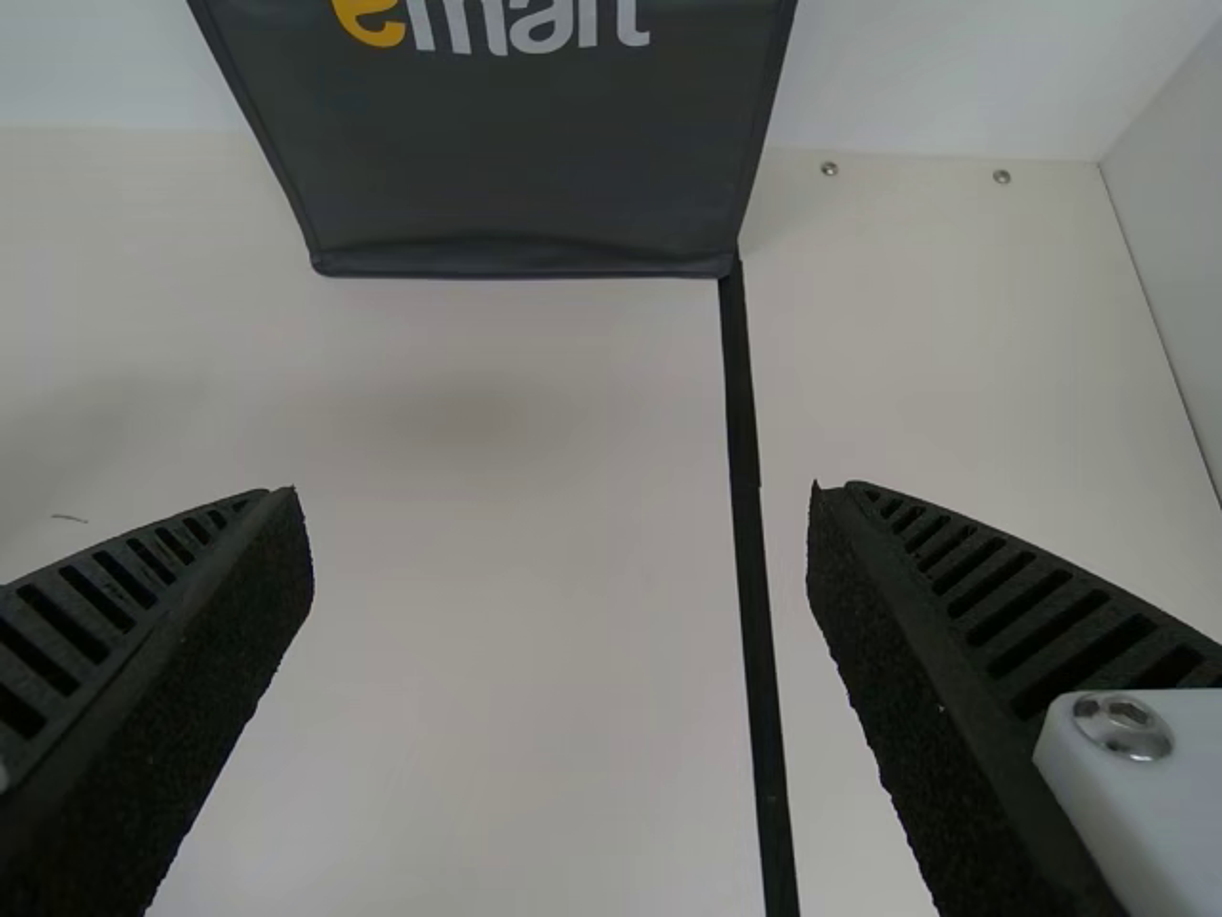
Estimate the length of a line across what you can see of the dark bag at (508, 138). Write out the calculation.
True span ≈ 28.9 cm
Endpoints: (258, 138), (762, 138)
Apparent span = 762 − 258 = 504 px
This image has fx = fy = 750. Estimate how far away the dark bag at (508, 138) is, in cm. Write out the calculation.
Distance = focal length × true span ÷ apparent span = 750 × 28.9 ÷ 504 = 43.0 cm
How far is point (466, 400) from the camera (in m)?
0.489
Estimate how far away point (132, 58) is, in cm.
52.6
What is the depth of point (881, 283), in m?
0.543
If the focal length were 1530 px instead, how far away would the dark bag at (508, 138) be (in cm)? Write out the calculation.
Distance = focal length × true span ÷ apparent span = 1530 × 28.9 ÷ 504 = 87.7 cm
